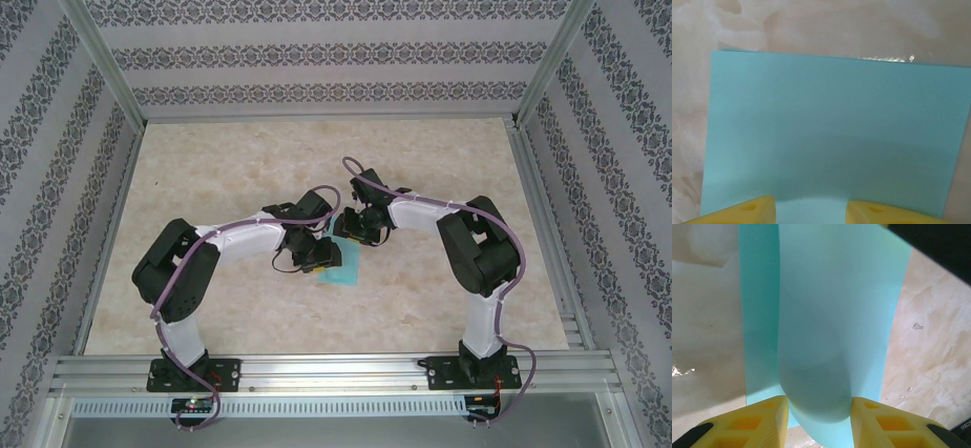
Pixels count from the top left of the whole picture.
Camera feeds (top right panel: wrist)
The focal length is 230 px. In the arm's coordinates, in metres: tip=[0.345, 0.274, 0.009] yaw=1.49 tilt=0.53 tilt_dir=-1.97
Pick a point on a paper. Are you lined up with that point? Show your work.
Paper: pixel (837, 129)
Spot straight below the gripper: (820, 201)
Gap right in the picture ≈ 0.007 m
Gap up in the picture ≈ 0.034 m
Picture right, in the arm's axes = (cos(yaw), sin(yaw)) = (cos(1.49), sin(1.49)) = (0.081, 0.997)
Picture up, in the arm's axes = (-sin(yaw), cos(yaw)) = (-0.997, 0.081)
Move = gap right × picture right + gap up × picture up = 0.007 × (0.081, 0.997) + 0.034 × (-0.997, 0.081) = (-0.033, 0.010) m
Target = tip + move = (0.345, 0.274) + (-0.033, 0.010) = (0.312, 0.284) m
Distance to move = √((-0.033)² + 0.010²) = 0.034 m
Lined up (within 0.02 m)? 0.034 ≥ 0.02, so no
